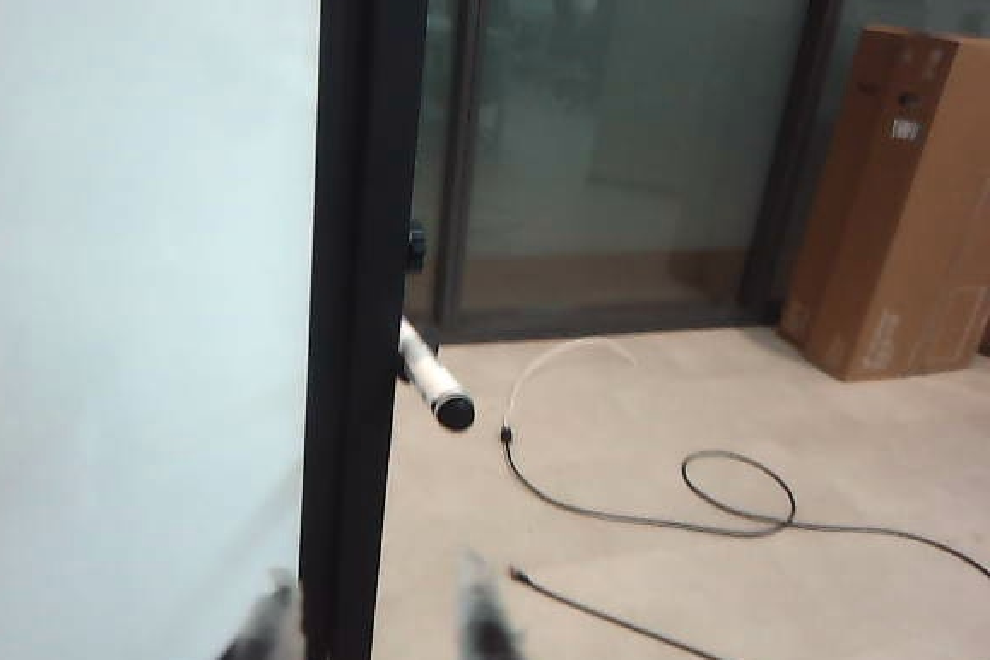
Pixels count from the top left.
Give the distance from the end effector fingertips to the whiteboard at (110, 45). A rough figure will do. Tell me briefly. Answer: The whiteboard sits 9 inches from the gripper's fingertips.
